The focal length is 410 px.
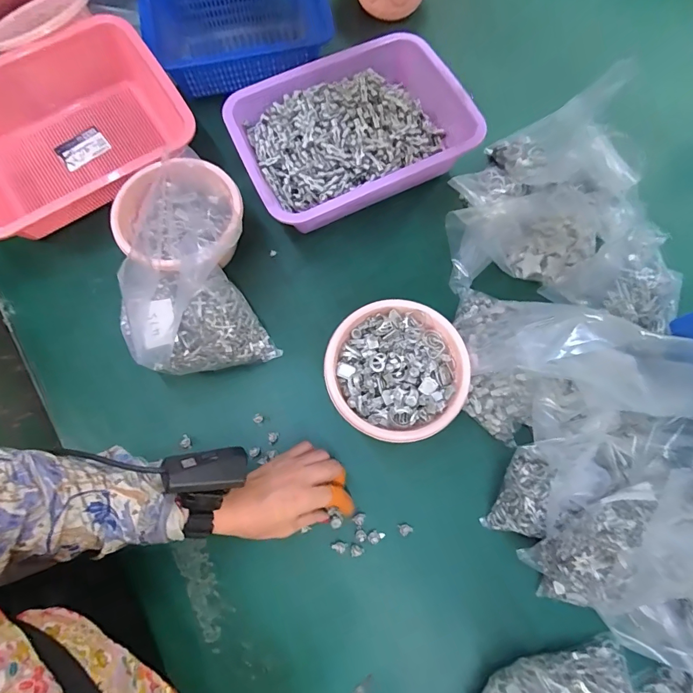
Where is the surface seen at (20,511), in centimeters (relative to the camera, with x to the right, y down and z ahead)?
(-23.4, 11.8, 29.3)

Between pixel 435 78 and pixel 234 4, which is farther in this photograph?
pixel 234 4

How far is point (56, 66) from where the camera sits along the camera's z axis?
555 mm

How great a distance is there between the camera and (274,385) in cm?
53.1

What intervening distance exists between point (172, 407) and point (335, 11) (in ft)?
2.406

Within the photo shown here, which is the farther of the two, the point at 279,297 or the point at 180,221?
the point at 279,297

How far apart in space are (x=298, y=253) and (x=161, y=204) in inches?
7.10

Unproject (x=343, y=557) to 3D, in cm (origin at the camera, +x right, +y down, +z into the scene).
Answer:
(-0.4, 23.6, 45.6)

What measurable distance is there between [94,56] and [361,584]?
0.754m

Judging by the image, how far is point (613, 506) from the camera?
390mm

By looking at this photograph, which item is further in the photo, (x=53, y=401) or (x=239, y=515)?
(x=53, y=401)

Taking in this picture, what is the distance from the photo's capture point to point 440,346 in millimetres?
451

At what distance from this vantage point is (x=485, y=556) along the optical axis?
1.504ft

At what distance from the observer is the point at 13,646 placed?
255 mm

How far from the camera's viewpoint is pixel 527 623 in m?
0.432

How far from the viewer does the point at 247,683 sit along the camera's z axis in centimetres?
41.5

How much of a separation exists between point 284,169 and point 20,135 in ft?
1.260

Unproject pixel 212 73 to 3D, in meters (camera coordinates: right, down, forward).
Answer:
(-0.189, -0.385, 0.576)

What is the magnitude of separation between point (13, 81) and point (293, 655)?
790 mm

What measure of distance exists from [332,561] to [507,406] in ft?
0.862

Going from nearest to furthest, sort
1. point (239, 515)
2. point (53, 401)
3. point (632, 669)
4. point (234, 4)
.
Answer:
1. point (239, 515)
2. point (632, 669)
3. point (53, 401)
4. point (234, 4)

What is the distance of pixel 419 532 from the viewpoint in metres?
0.468

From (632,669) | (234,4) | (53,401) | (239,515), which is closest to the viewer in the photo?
(239,515)
